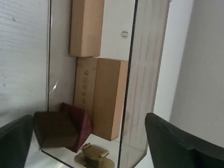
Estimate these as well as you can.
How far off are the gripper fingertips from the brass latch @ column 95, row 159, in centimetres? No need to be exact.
6
